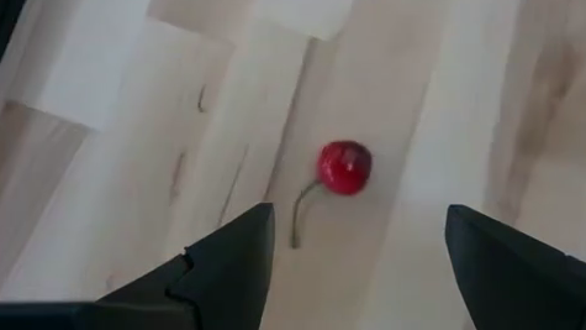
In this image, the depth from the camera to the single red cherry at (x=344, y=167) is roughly 0.158m.
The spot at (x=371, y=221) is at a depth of 0.172m.
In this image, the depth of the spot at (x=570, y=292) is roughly 0.058m.
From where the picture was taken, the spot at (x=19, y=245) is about 0.181m away.
